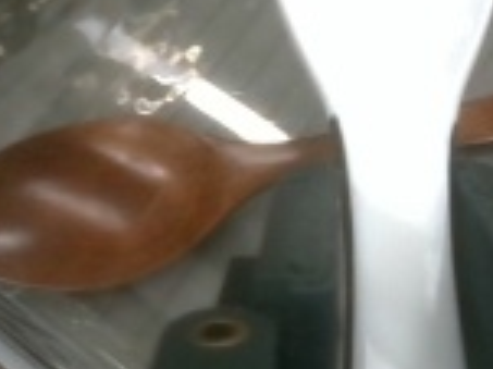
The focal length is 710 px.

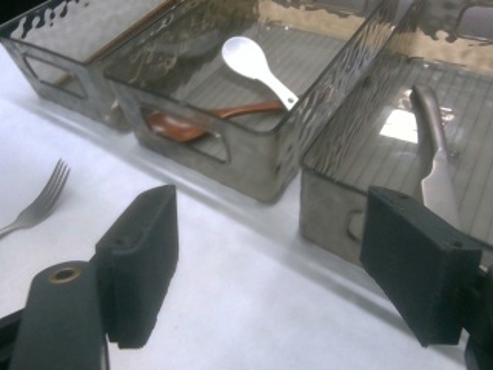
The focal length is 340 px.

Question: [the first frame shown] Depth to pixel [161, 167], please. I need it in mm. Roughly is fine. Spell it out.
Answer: One hundred seventy-five millimetres

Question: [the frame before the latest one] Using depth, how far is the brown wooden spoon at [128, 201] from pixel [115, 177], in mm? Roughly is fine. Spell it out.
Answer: Six millimetres

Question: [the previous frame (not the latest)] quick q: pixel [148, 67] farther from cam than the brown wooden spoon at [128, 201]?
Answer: Yep

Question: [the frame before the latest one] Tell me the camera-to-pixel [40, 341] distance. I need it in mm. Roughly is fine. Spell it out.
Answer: One hundred seventy-six millimetres

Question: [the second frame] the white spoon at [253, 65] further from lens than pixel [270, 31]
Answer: Nope

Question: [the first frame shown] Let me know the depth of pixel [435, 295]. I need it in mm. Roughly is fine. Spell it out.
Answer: Eighty-seven millimetres

